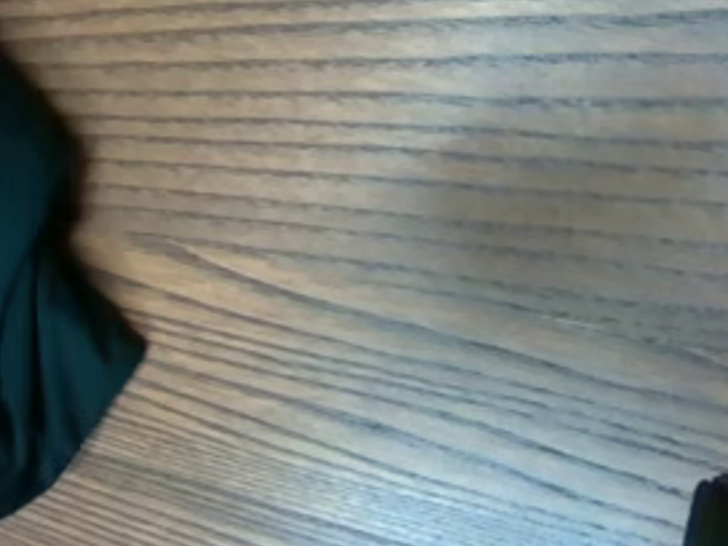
1. Answer this for the image: the surface at (81, 531) closer to the camera than the surface at (418, 1)? (yes/no)
No.
2. Find the real distance, not the image one, between the surface at (624, 440) and the surface at (81, 531). (Unit: inches) Leave out the unit.
6.9
3. Tell me which of the surface at (153, 509) and the surface at (218, 132) is more distant from the lens.
surface at (153, 509)
